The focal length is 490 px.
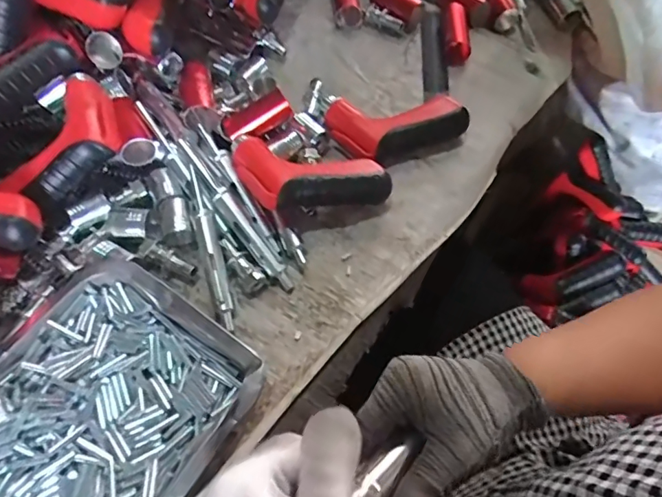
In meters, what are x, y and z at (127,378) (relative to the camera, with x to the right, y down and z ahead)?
(-0.149, 0.095, 0.369)

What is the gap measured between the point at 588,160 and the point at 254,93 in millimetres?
509

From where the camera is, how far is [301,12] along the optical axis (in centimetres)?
58.0

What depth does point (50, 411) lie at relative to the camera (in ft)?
1.15

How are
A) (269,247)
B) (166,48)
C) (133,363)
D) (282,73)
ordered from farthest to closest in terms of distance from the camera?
(282,73), (166,48), (269,247), (133,363)

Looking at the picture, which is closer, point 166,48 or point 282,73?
point 166,48

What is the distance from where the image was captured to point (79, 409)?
1.155ft

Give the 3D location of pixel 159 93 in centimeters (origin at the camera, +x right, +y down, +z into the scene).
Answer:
(-16.3, -14.8, 47.9)

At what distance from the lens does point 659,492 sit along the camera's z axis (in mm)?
214

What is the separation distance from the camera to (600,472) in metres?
0.25

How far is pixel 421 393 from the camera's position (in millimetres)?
289

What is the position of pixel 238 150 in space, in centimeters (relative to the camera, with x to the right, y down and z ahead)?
(-8.1, -8.7, 43.8)

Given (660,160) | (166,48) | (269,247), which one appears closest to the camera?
(269,247)

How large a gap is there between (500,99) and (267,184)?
0.900ft

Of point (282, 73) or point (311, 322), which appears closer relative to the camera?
point (311, 322)

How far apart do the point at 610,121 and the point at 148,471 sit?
27.14 inches

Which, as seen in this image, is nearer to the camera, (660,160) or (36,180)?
(36,180)

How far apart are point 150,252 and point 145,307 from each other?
0.174 ft

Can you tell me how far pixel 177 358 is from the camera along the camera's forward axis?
1.226 feet

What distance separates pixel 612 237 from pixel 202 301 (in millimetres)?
588

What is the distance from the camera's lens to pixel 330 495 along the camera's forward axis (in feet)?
0.67

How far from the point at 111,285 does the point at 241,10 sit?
1.102 feet

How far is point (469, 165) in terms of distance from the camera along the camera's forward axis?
481 millimetres
